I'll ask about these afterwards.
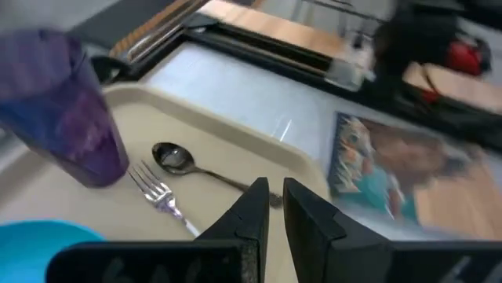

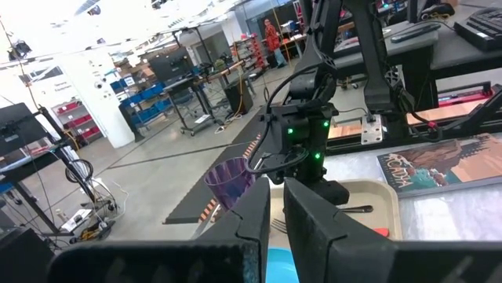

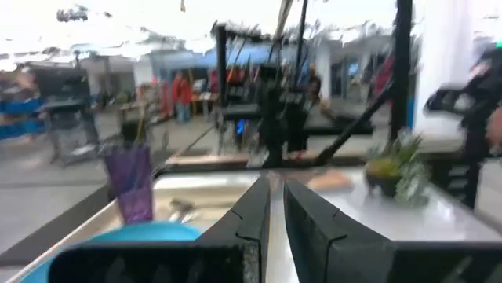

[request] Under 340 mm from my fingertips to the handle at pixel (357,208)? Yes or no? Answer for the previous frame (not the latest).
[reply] no
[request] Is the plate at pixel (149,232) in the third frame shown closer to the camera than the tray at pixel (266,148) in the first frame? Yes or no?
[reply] no
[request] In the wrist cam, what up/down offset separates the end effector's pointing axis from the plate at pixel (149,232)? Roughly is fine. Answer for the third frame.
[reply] 225 mm down
